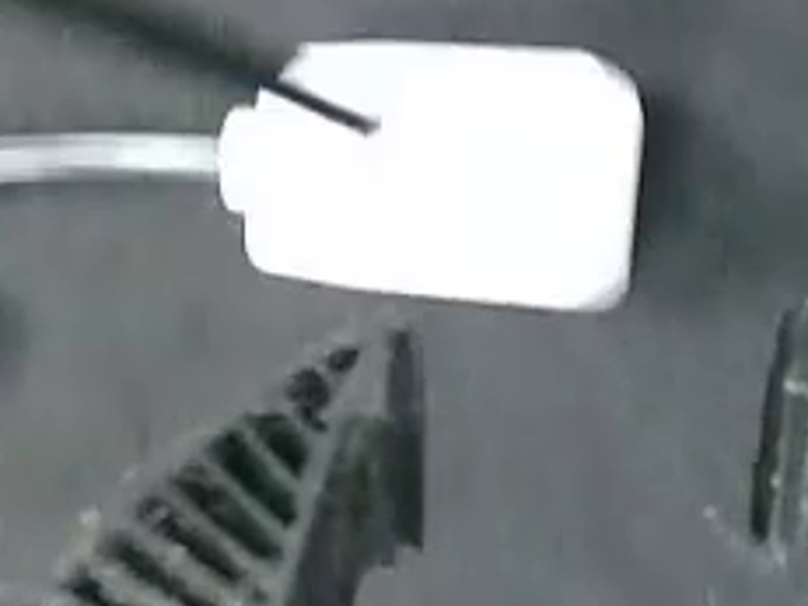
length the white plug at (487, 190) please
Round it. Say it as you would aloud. Two inches
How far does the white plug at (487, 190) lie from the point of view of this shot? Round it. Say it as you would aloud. Eight inches
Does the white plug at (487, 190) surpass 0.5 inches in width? Yes
